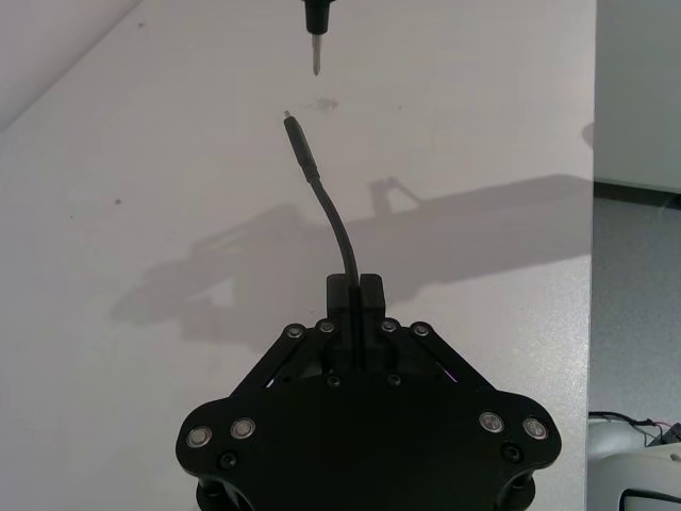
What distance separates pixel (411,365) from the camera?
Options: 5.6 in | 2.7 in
5.6 in
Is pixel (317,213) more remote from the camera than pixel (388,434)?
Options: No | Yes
Yes
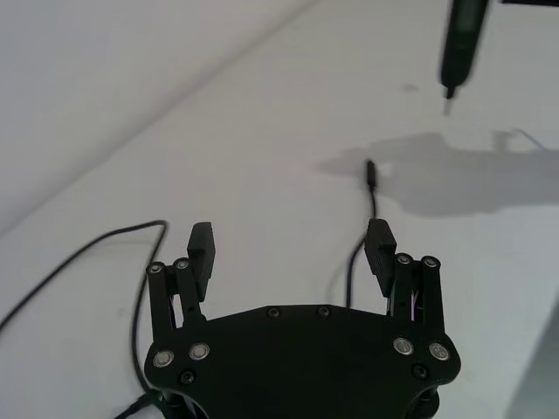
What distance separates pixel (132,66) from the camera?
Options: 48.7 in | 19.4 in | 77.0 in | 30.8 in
19.4 in
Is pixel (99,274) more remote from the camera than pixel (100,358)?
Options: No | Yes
Yes
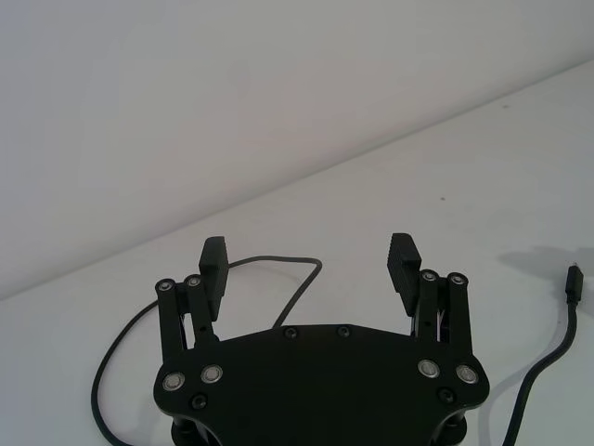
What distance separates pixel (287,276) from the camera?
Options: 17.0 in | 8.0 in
17.0 in
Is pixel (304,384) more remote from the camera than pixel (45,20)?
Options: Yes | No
No
